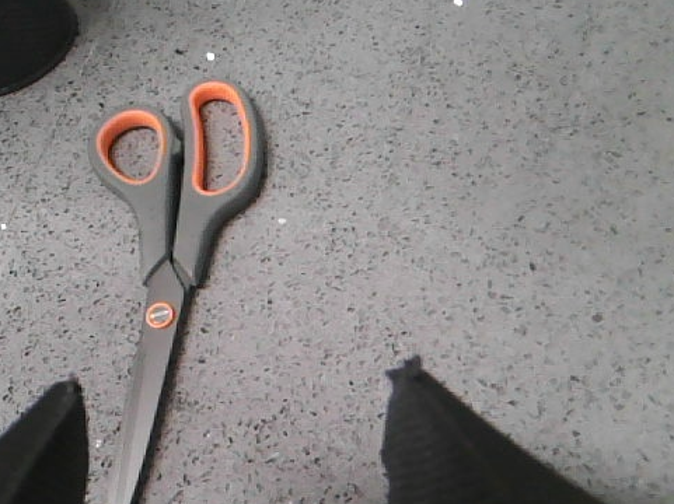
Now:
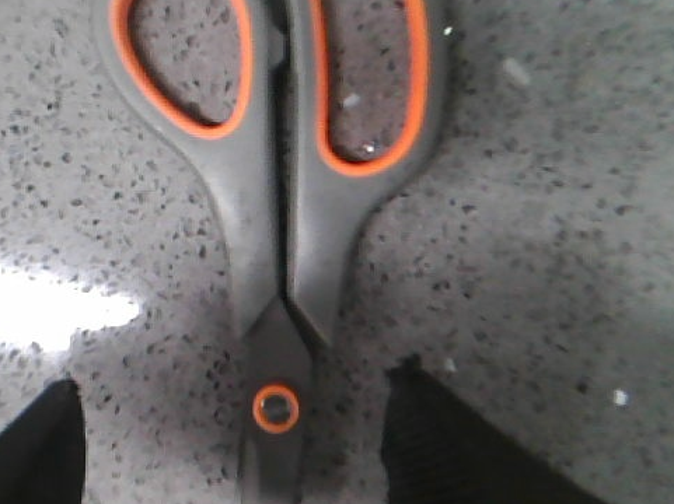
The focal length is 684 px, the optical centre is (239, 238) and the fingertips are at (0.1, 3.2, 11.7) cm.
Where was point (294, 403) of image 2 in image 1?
[170, 311]
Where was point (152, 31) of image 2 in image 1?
[120, 154]
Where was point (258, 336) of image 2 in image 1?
[153, 278]
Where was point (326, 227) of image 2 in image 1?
[194, 219]
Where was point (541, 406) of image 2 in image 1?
[326, 321]
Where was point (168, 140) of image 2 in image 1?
[118, 189]
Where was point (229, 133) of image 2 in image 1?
[147, 181]
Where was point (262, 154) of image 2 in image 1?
[164, 190]
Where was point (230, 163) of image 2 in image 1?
[146, 194]
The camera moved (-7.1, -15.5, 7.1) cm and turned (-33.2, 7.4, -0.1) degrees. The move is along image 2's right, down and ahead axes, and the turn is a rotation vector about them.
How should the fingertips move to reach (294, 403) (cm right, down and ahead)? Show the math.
In image 1: (170, 311)
Lens distortion: small
With the camera's turn undone = (170, 311) rotated by (33.2, -7.4, 0.1) degrees = (63, -116)
Parallax in y = -116 - 403 = -519 px
Pixels from centre = -116 - 238 = -354 px
Depth = (focal length · move down - pixels from centre · move ahead) / parallax = (684 · (-15.5) - (-354) · 7.1) / (-519) = (-10602 - (-2513.4)) / (-519) = -8088.6 / (-519) = 15.6 cm
Right of the camera = (x - centre x) · depth / focal length = (294 - 239) · 15.6 / 684 = 1.3 cm
Down from the camera = (y - centre y) · depth / focal length = (403 - 238) · 15.6 / 684 = 3.8 cm
Offset = (right, down, depth) - fingertips = (1.3, 3.8, 15.6) - (0.1, 3.2, 11.7) = (1.2, 0.6, 3.9) cm
Would closing now pinch that exact spot? no
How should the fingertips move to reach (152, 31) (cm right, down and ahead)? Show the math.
In image 1: (120, 154)
Lens distortion: small
With the camera's turn undone = (120, 154) rotated by (33.2, -7.4, 0.1) degrees = (-28, -356)
Parallax in y = -356 - 31 = -387 px
Pixels from centre = -356 - 238 = -594 px
Depth = (focal length · move down - pixels from centre · move ahead) / parallax = (684 · (-15.5) - (-594) · 7.1) / (-387) = (-10602 - (-4217.4)) / (-387) = -6384.6 / (-387) = 16.5 cm
Right of the camera = (x - centre x) · depth / focal length = (152 - 239) · 16.5 / 684 = -2.1 cm
Down from the camera = (y - centre y) · depth / focal length = (31 - 238) · 16.5 / 684 = -5.0 cm
Offset = (right, down, depth) - fingertips = (-2.1, -5.0, 16.5) - (0.1, 3.2, 11.7) = (-2.2, -8.2, 4.8) cm
Would closing now pinch that exact spot? no
